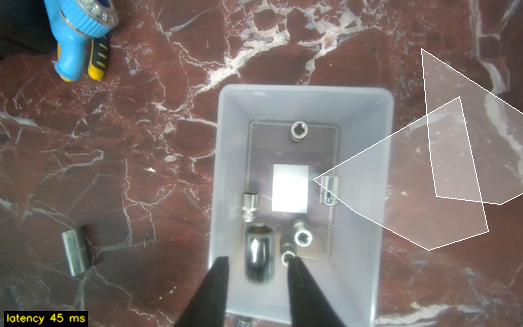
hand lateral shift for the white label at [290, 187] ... right 3.3 cm
